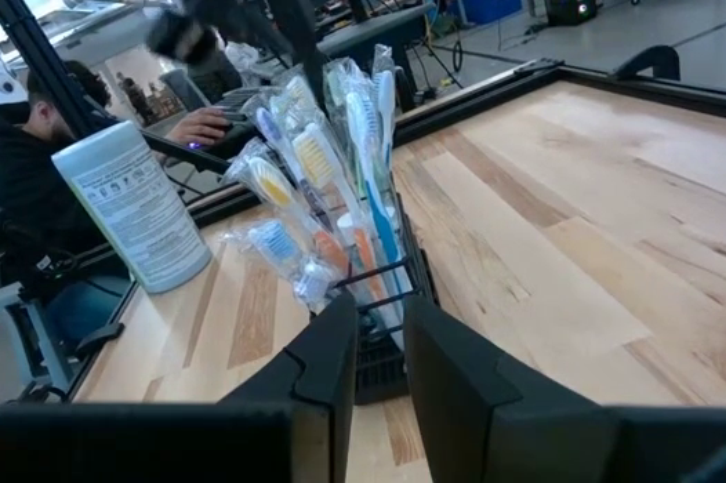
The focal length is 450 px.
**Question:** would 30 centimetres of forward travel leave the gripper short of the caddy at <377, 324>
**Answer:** no

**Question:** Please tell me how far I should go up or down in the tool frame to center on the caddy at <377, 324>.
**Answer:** down: 8.6 centimetres

